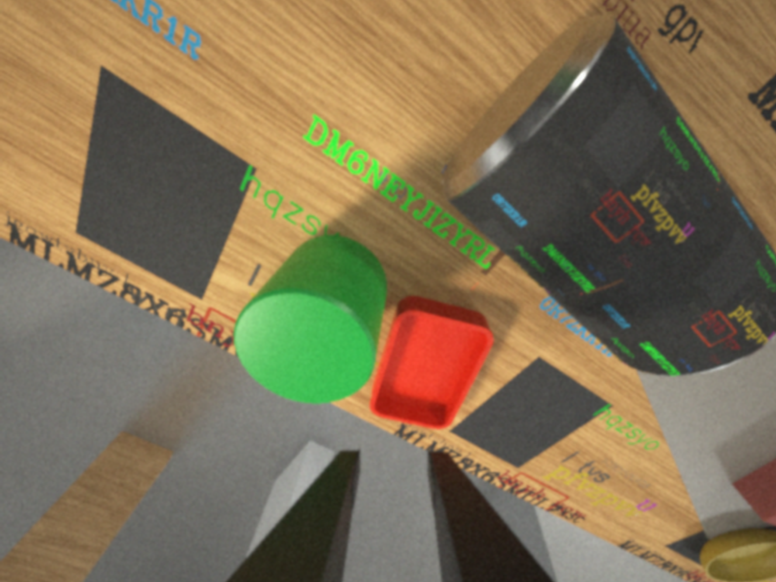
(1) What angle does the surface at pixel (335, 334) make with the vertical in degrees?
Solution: 90°.
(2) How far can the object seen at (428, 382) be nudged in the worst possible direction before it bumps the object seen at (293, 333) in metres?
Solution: 0.008 m.
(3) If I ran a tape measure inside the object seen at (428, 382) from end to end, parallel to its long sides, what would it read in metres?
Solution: 0.078 m.
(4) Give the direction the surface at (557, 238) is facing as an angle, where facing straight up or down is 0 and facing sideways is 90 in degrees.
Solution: 30°.
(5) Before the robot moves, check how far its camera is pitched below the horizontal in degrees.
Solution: 63°.
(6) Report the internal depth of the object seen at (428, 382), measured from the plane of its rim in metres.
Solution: 0.014 m.
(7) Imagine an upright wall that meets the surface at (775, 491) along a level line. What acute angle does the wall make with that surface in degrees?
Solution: 0°.
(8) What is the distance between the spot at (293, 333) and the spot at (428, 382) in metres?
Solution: 0.115 m.
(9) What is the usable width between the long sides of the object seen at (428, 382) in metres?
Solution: 0.049 m.
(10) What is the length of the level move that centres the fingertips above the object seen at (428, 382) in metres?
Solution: 0.039 m.
